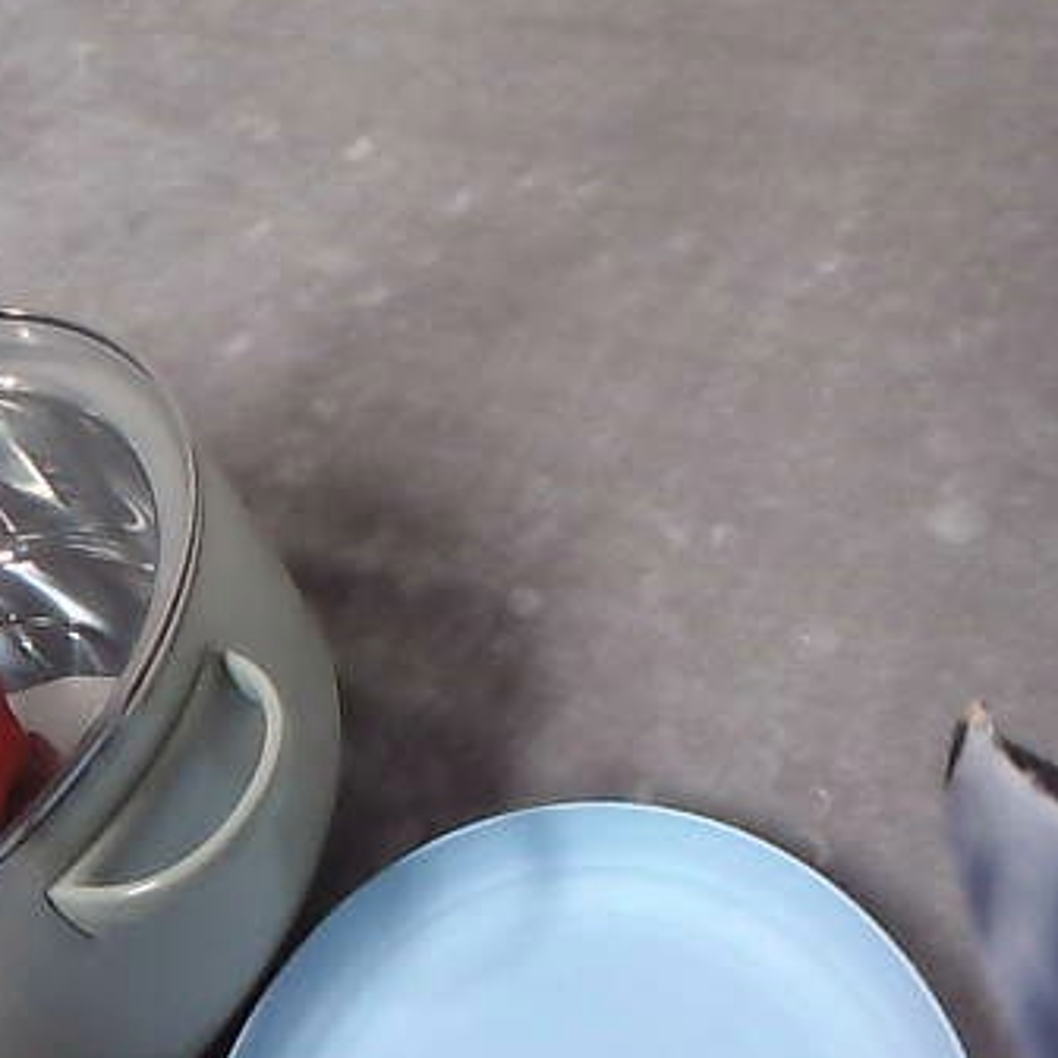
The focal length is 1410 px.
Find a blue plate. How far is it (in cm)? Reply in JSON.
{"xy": [625, 984], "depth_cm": 39.9}
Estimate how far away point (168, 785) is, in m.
0.346
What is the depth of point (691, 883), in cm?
40.2
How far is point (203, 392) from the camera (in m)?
0.617
